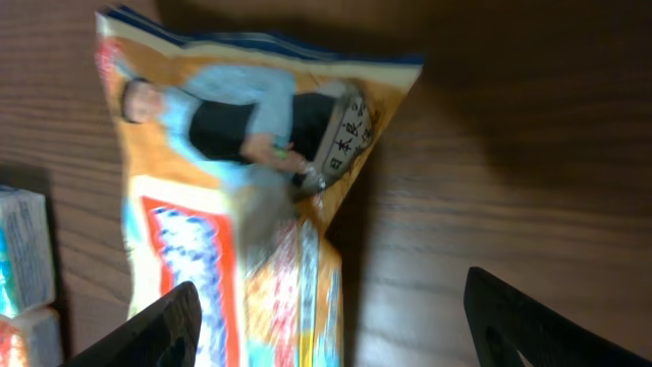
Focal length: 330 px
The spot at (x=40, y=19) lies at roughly 182 mm from the camera.
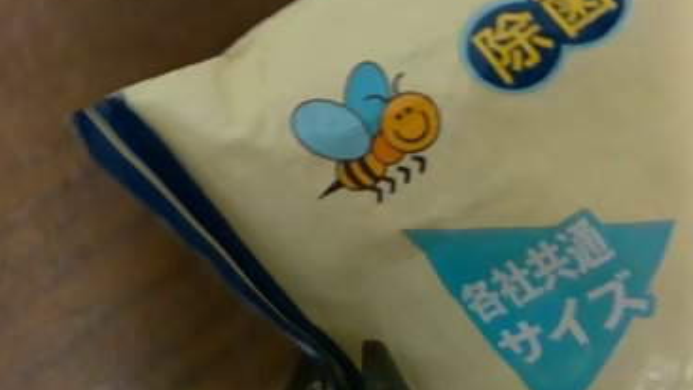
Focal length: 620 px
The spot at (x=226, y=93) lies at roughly 93 mm from the camera.
